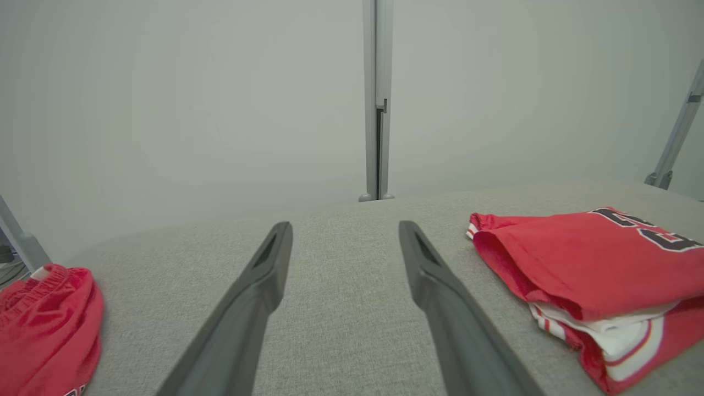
camera depth of the point at 619,373 ... 17 centimetres.
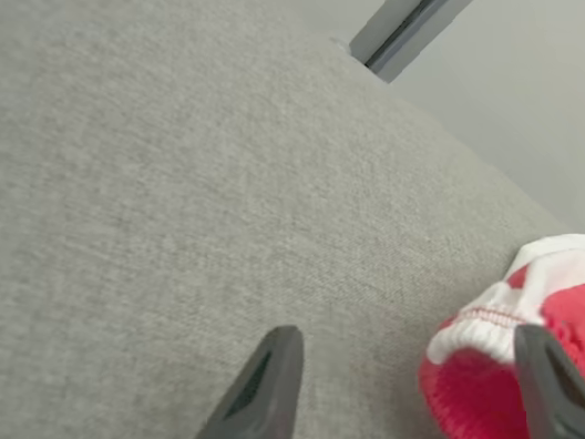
camera depth of the point at 247,160 ... 18 centimetres.
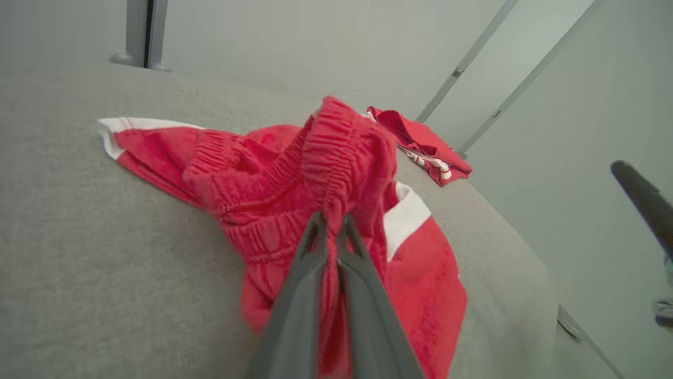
camera depth of the garment @ 284,173 ... 14 centimetres.
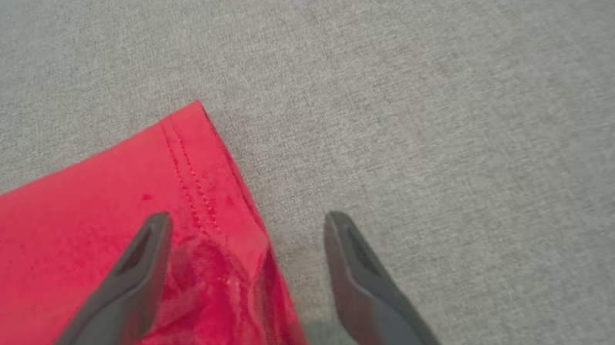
camera depth of the point at 582,296 ... 12 centimetres.
